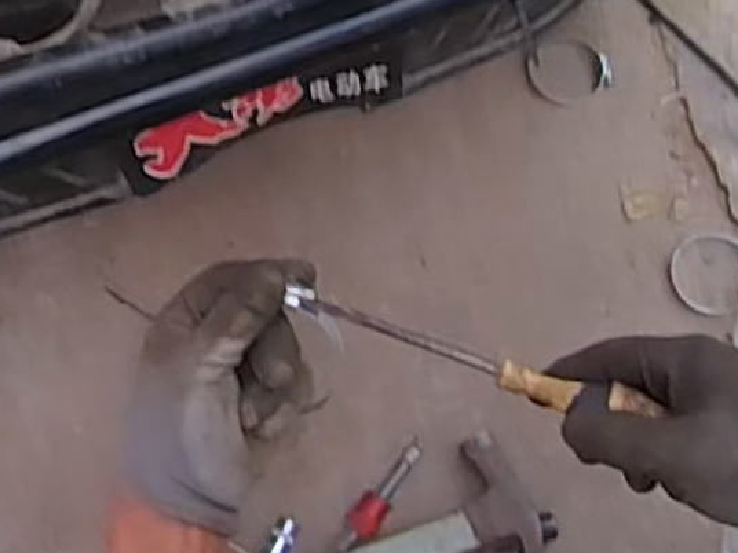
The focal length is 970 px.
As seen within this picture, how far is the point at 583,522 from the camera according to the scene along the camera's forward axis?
0.741 meters

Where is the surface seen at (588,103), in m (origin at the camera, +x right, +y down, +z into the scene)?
(0.194, -0.152, 0.851)

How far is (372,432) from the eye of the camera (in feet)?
2.453

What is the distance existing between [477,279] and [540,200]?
0.091 meters

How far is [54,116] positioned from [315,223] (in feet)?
1.133

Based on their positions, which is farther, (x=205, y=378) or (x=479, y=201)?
(x=479, y=201)

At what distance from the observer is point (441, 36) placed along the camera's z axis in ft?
1.953

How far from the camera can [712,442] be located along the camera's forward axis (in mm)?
424

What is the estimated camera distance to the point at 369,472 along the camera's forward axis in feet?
2.433

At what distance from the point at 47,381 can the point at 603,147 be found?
49.6cm

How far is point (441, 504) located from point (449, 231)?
22.1 cm

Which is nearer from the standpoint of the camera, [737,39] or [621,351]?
[621,351]

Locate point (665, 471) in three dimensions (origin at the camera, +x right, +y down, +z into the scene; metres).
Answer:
(0.131, 0.086, 0.431)

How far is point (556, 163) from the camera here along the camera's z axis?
32.93 inches

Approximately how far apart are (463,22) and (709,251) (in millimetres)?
355

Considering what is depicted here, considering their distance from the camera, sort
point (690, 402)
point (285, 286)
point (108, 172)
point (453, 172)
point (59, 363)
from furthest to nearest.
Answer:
point (453, 172) → point (59, 363) → point (108, 172) → point (285, 286) → point (690, 402)

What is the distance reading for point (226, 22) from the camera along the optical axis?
48.5 cm

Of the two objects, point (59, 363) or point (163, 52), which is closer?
point (163, 52)

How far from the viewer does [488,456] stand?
0.732 meters

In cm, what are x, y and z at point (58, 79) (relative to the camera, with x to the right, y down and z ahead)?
(-15.2, -9.7, 47.5)

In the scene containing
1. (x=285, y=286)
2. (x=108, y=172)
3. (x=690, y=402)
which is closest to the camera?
(x=690, y=402)

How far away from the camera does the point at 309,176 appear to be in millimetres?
801

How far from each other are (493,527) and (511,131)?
0.341 metres
